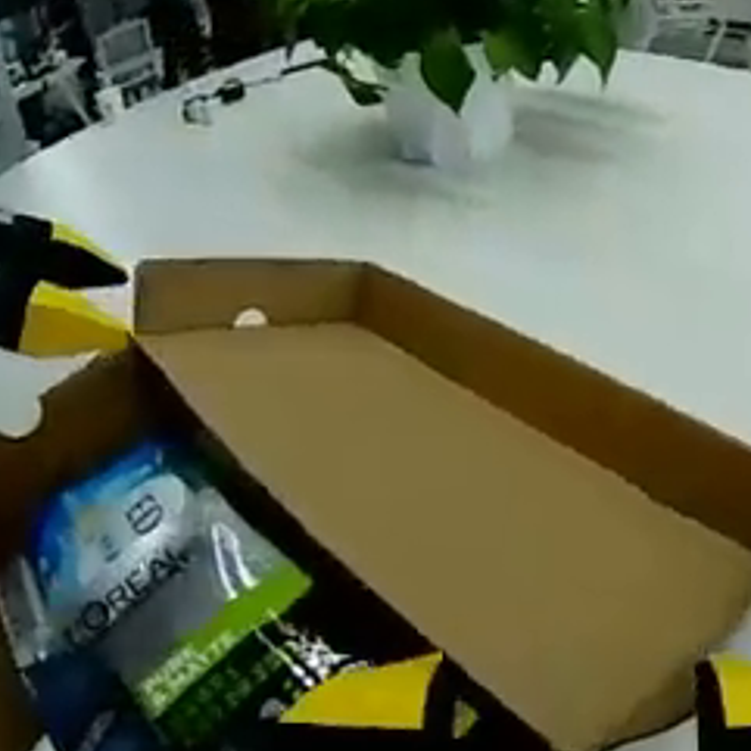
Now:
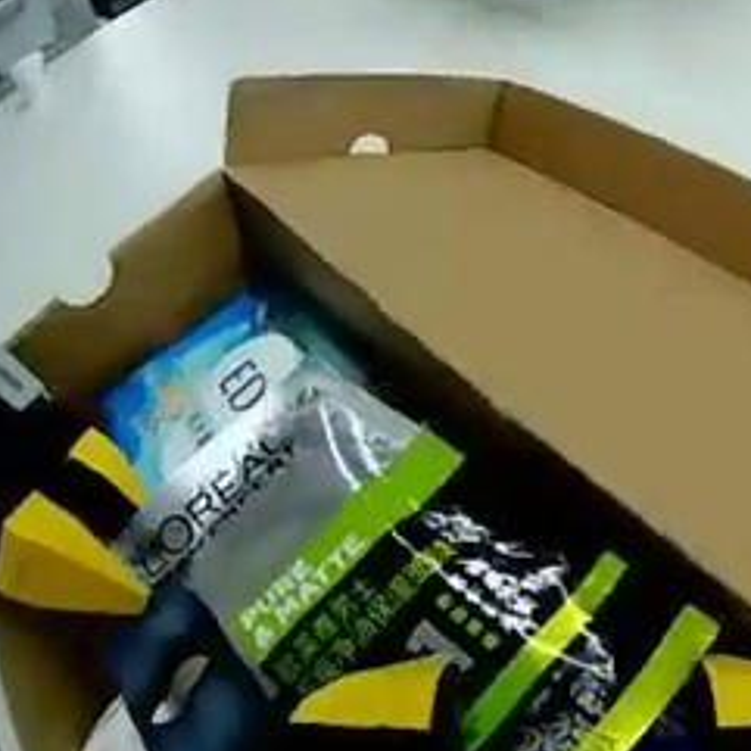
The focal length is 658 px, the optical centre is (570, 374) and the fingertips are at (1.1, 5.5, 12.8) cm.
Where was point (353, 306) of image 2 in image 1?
[227, 463]
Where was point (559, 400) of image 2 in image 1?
[381, 548]
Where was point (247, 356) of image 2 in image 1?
[148, 492]
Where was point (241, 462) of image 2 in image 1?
[149, 564]
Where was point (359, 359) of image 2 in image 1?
[234, 501]
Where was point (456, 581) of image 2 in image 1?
[298, 670]
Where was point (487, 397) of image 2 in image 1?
[318, 542]
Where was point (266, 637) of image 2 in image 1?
[161, 700]
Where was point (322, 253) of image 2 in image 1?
[204, 419]
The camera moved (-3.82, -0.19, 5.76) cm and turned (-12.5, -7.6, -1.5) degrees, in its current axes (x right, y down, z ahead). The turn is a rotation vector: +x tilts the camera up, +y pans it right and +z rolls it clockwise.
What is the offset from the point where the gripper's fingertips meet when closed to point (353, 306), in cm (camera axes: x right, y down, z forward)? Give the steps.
In image 1: (227, 463)
Lens distortion: too large to triangulate
Depth: about 18.6 cm
Right of the camera: about -6.4 cm
Down from the camera: about -2.0 cm
From the fingertips = (right, down, depth) - fingertips = (-6.4, -2.0, 18.6) - (1.1, 5.5, 12.8) = (-7.5, -7.5, 5.8) cm
Between the fingers? no
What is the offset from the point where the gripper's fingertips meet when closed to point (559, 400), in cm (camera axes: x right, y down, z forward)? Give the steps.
In image 1: (381, 548)
Lens distortion: too large to triangulate
Depth: about 15.2 cm
Right of the camera = (x - centre x) * depth / focal length = (559 - 570) * 15.2 / 658 = -0.3 cm
Down from the camera = (y - centre y) * depth / focal length = (400 - 374) * 15.2 / 658 = 0.6 cm
From the fingertips = (right, down, depth) - fingertips = (-0.3, 0.6, 15.2) - (1.1, 5.5, 12.8) = (-1.4, -4.9, 2.4) cm
Between the fingers? no
